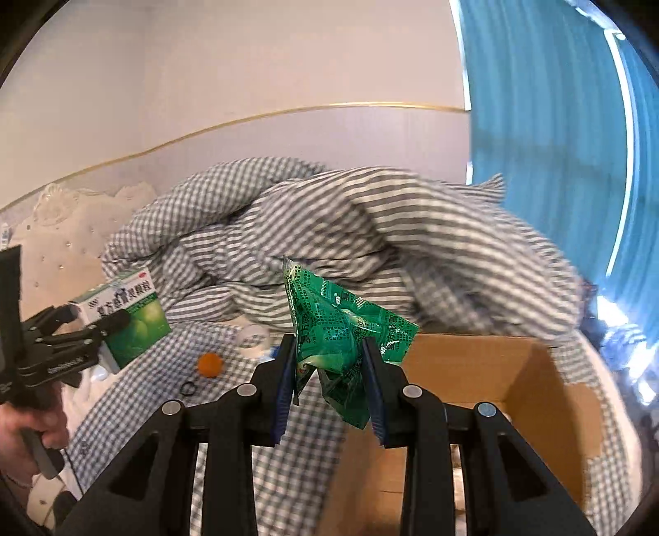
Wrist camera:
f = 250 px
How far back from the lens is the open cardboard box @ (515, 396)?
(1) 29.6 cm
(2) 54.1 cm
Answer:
(1) 29.6 cm
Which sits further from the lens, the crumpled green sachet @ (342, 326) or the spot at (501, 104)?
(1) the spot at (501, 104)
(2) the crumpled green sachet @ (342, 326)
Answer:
(1) the spot at (501, 104)
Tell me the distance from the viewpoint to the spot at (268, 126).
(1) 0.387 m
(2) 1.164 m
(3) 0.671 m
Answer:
(2) 1.164 m
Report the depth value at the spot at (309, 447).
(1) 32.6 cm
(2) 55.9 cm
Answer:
(1) 32.6 cm
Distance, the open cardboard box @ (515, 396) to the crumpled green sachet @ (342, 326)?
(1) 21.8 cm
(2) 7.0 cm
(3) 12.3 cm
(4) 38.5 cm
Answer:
(4) 38.5 cm
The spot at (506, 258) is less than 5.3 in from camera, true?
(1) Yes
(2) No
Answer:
(2) No
